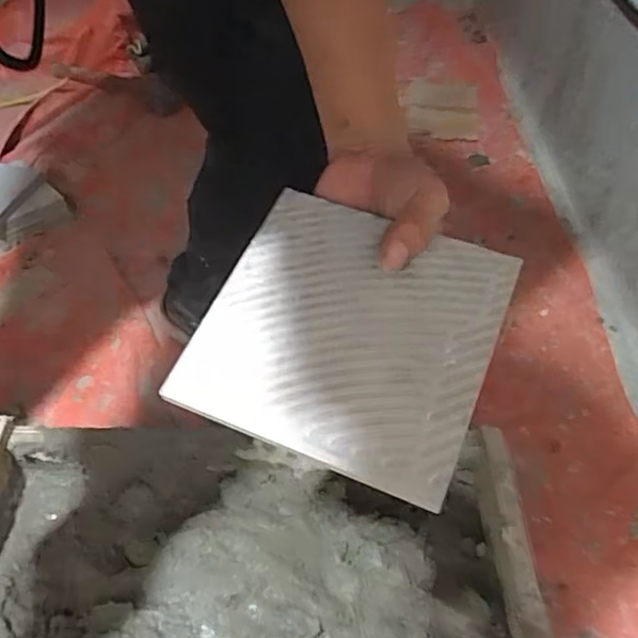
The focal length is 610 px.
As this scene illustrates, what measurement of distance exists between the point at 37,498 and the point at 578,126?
95.8 centimetres

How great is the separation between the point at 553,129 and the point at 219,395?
1.004 meters

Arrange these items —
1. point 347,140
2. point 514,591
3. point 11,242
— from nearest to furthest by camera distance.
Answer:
point 347,140 < point 514,591 < point 11,242

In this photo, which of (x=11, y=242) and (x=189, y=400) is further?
(x=11, y=242)

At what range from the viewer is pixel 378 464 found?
11.19 inches

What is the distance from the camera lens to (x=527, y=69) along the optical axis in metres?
1.219

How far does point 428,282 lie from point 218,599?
374mm

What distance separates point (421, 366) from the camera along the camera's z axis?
30.7 cm

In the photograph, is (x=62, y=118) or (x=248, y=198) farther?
(x=62, y=118)

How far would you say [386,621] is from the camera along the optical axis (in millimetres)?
528

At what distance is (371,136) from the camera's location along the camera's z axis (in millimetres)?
378

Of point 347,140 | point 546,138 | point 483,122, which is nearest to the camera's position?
point 347,140

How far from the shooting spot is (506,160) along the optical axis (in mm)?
1162

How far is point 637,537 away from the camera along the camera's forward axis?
0.655 meters

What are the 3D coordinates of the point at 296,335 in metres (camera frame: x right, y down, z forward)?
(-0.012, 0.009, 0.320)

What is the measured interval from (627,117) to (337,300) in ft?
2.459

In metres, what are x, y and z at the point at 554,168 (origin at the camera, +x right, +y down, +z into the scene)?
(0.420, -0.270, 1.077)

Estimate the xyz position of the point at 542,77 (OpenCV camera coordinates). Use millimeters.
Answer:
(431, -466, 1162)

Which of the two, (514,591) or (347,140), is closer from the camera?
(347,140)

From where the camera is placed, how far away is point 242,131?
0.514 meters

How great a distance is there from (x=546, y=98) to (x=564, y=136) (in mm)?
134

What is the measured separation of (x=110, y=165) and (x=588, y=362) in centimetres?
84.9

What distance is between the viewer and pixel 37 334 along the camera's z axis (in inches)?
33.11
